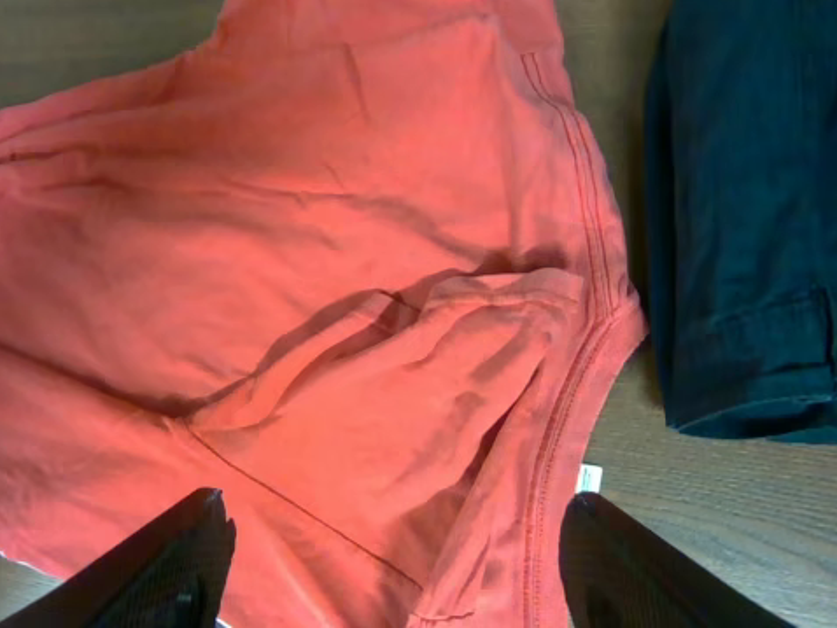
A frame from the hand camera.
Q1. left/right distance from the fingertips to the black garment @ (x=802, y=114)
Roughly is fine. Use a full sentence.
A1. The TCP must translate sideways to align with the black garment @ (x=802, y=114), by 17 cm right.

Q2. Is the orange-red garment @ (x=237, y=275) inside 40 cm of the manipulator's finger tips? (yes/no)
A2. Yes.

Q3. in the cam frame, jaws up or down toward the black garment @ (x=802, y=114)
Use a full sentence.
A3. In the gripper's camera frame, the direction toward the black garment @ (x=802, y=114) is up.

